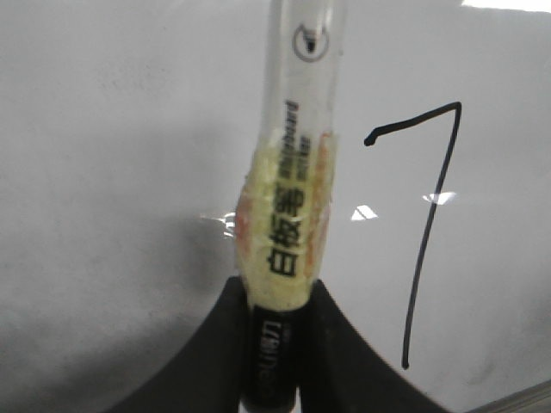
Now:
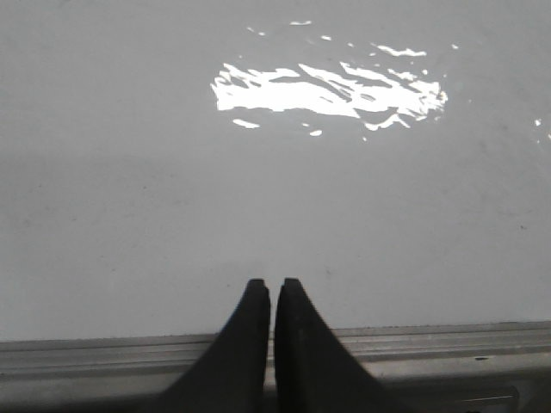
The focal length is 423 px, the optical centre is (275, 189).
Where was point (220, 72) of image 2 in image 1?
out of view
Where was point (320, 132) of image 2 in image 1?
out of view
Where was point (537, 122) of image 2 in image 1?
out of view
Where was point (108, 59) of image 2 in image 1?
out of view
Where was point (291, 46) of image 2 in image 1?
out of view
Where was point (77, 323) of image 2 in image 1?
out of view
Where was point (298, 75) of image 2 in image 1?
out of view
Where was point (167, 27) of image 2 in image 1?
out of view
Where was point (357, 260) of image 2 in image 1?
out of view
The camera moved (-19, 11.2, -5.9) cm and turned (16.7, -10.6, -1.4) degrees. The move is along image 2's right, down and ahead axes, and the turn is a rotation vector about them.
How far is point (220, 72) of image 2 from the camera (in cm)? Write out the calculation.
Same point in image 1: out of view, so can't triangulate
Depth ~ 17.6 cm
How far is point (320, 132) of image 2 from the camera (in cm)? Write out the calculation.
Same point in image 1: out of view, so can't triangulate
Depth ~ 17.8 cm
